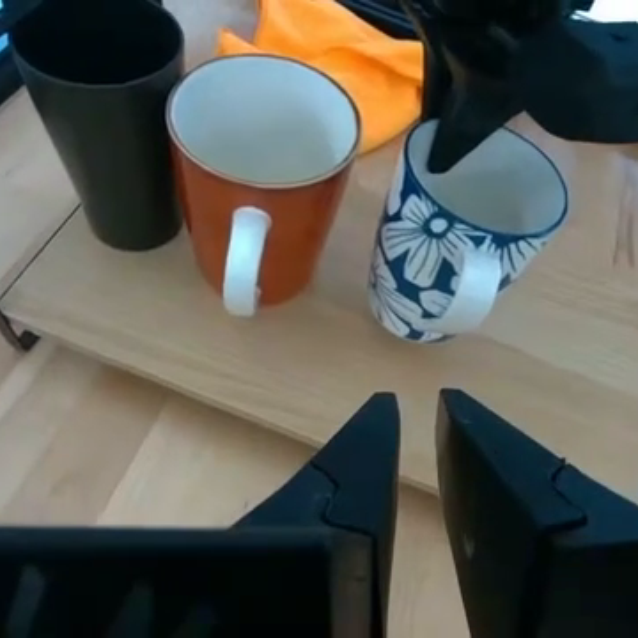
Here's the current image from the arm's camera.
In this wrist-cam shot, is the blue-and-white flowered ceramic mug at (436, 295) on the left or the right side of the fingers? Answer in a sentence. Relative to the end effector, the blue-and-white flowered ceramic mug at (436, 295) falls on the right.
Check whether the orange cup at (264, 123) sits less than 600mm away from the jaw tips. yep
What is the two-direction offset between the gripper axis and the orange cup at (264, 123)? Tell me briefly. It's 62mm left and 52mm up.
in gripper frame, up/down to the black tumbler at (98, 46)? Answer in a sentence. Looking through the wrist camera, the vertical separation between the gripper's forward line and the black tumbler at (98, 46) is 91mm up.
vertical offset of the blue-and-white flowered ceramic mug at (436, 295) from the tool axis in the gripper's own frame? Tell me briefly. Move 30mm down.
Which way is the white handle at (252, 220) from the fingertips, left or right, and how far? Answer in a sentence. The left/right gap between the gripper fingers and the white handle at (252, 220) measures 59mm left.
